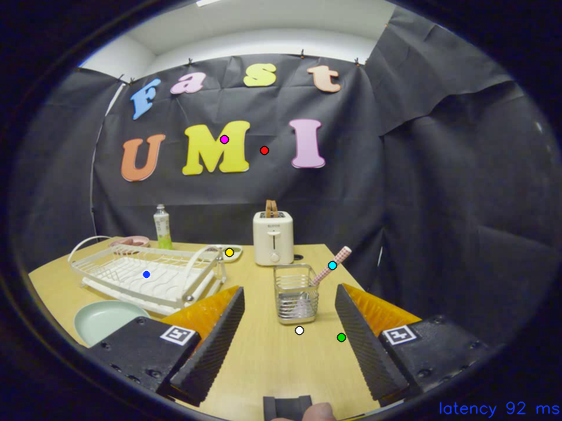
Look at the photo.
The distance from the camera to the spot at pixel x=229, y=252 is 66.4 cm.
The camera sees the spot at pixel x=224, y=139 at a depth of 84.6 cm.
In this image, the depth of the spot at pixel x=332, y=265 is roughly 27.3 cm.
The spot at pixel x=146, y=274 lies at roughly 39.6 cm from the camera.
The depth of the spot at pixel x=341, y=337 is 21.7 cm.
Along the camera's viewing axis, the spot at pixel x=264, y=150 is 86.6 cm out.
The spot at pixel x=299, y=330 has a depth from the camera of 24.8 cm.
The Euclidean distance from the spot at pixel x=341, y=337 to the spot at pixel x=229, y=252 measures 53.2 cm.
